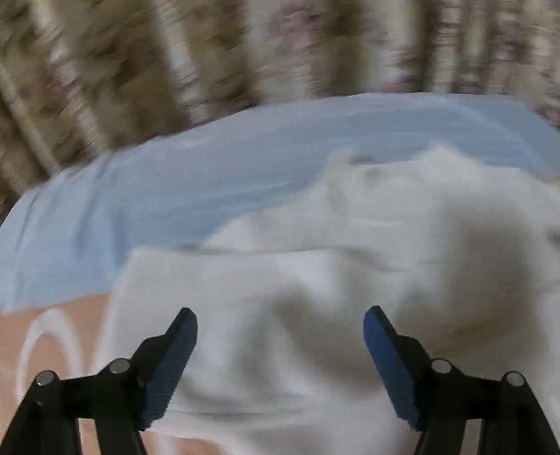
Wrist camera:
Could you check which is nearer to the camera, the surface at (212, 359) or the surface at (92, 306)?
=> the surface at (212, 359)
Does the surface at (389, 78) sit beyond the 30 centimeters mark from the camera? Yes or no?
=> yes
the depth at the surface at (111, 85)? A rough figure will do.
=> roughly 42 centimeters
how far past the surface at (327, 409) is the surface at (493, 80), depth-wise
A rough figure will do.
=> roughly 37 centimeters
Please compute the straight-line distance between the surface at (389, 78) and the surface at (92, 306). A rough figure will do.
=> roughly 65 centimeters
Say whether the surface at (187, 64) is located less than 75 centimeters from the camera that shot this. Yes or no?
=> yes
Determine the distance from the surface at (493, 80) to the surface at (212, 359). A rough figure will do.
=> roughly 84 centimeters
